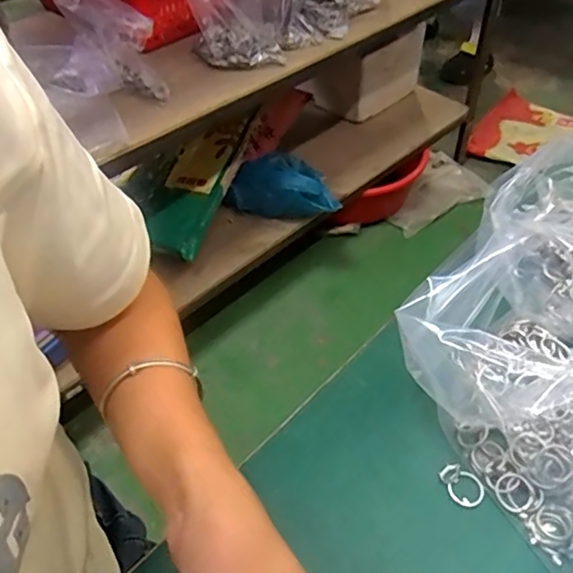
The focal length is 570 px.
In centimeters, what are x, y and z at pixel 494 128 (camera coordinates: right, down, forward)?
(72.1, -54.9, 196.1)

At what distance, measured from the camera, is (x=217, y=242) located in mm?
1327

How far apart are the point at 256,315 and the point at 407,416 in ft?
3.442

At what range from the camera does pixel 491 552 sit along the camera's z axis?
13.22 inches

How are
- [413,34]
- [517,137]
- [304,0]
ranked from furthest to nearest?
[517,137] > [413,34] > [304,0]

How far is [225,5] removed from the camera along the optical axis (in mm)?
1001

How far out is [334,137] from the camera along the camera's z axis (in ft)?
5.369

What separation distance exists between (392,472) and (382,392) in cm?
5.9

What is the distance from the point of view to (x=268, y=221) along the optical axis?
4.376ft

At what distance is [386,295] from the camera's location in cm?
144.9

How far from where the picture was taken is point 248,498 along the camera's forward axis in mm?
261

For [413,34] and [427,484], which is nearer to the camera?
[427,484]

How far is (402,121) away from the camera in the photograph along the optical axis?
164.8 cm

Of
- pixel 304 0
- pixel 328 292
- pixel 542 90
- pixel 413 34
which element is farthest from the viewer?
pixel 542 90

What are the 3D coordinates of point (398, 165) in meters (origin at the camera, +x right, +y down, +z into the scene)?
(0.309, -0.331, 1.553)

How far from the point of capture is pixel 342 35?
45.02 inches

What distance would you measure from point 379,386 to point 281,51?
83.5 cm

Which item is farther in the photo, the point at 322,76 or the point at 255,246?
the point at 322,76

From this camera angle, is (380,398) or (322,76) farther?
(322,76)

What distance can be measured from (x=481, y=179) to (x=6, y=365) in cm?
173.4

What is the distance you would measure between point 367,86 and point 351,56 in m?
0.095

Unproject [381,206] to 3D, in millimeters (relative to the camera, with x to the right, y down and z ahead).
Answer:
(280, -237, 1667)

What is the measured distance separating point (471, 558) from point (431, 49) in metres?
2.544
